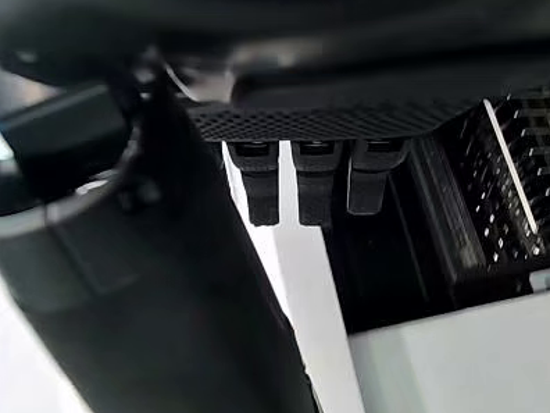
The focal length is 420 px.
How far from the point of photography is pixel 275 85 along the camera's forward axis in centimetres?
5.5

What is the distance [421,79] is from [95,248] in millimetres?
44

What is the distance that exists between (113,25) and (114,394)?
4.4cm

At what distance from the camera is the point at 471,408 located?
303 millimetres

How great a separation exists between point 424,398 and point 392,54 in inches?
12.52

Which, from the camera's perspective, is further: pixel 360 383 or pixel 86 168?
pixel 360 383

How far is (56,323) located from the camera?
49mm

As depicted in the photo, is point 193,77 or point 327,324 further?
point 327,324

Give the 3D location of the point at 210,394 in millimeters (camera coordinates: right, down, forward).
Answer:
(-9, 26, 57)

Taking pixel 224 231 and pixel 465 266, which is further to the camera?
pixel 465 266

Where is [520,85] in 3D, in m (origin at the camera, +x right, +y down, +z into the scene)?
(0.032, -0.016, 0.056)

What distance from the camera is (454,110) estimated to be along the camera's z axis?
7.8 centimetres

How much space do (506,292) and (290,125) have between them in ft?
1.124

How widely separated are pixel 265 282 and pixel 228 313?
0.038 ft

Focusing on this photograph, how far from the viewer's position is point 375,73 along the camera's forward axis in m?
0.053

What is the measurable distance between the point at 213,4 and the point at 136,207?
0.87 inches

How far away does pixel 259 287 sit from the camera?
0.061 meters

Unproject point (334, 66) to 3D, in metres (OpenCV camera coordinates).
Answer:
(0.007, -0.016, 0.051)

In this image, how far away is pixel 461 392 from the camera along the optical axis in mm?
307

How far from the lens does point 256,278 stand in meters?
0.062

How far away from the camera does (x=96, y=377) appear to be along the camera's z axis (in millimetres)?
52
